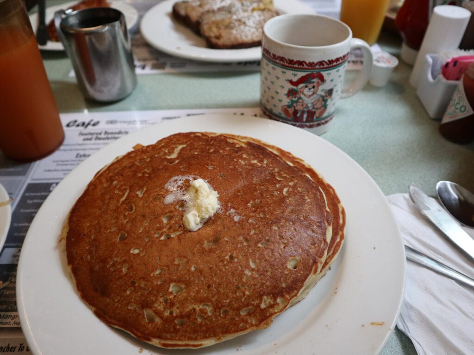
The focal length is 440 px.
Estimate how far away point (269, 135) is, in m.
0.359
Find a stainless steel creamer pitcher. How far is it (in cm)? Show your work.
Pixel: (98, 51)
Edges: (79, 10), (120, 99)
Size in pixels = √((120 − 79)² + (99 − 10)²) = 98 px
True size ≈ 9.3 cm
Distance = focal length × true size ÷ size in pixels = 440 × 9.3 ÷ 98 = 41.8 cm
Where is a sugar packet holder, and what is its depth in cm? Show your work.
Pixel: (434, 87)
Edges: (432, 54), (438, 119)
Size in pixels = √((438 − 432)² + (119 − 54)²) = 65 px
True size ≈ 6.2 cm
Distance = focal length × true size ÷ size in pixels = 440 × 6.2 ÷ 65 = 42.0 cm
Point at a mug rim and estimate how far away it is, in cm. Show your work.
Pixel: (307, 15)
Edges: (263, 28), (351, 33)
Size in pixels = √((351 − 263)² + (33 − 28)²) = 88 px
True size ≈ 7.3 cm
Distance = focal length × true size ÷ size in pixels = 440 × 7.3 ÷ 88 = 36.5 cm
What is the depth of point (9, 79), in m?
0.334
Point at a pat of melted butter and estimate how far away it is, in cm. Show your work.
Pixel: (193, 199)
Edges: (175, 176), (208, 219)
Size in pixels = √((208 − 175)² + (219 − 176)²) = 54 px
True size ≈ 3.5 cm
Distance = focal length × true size ÷ size in pixels = 440 × 3.5 ÷ 54 = 28.5 cm
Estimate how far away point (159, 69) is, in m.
0.500
